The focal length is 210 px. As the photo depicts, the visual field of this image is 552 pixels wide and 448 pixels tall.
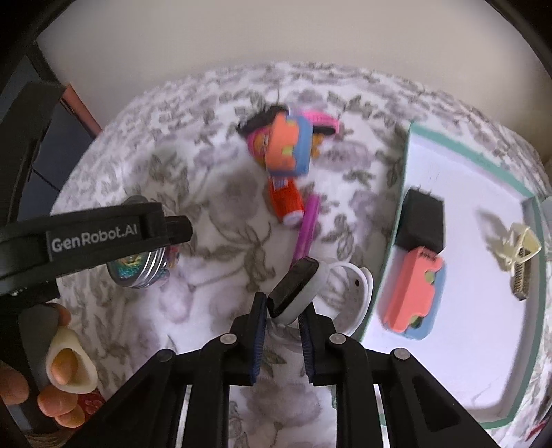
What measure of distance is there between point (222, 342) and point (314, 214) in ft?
0.435

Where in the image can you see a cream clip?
(517, 248)

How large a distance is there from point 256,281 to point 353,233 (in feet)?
0.315

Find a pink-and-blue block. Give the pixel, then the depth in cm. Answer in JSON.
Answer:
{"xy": [411, 293], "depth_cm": 13.2}

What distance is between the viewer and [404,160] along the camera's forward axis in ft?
0.563

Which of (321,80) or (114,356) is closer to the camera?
(114,356)

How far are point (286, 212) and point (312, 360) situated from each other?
0.131 m

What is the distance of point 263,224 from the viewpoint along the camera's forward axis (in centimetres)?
20.2

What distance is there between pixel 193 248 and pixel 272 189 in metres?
0.100

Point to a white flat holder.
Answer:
(460, 344)

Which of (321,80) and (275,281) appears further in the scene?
(321,80)

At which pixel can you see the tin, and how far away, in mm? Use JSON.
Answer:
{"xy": [138, 270], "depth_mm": 116}

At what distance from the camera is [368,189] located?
0.196m

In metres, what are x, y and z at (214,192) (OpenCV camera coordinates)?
(-0.075, -0.058, 0.230)

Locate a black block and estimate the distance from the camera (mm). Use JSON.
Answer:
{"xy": [422, 220], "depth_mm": 143}

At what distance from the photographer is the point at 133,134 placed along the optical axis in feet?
1.177

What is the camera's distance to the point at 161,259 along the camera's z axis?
0.394 ft

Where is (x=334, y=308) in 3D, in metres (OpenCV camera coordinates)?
(0.044, 0.053, 0.162)

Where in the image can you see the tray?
(403, 193)

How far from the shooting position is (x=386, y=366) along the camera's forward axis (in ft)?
0.211

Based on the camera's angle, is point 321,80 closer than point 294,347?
No

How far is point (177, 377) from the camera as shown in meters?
0.062

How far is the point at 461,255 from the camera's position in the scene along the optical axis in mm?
149
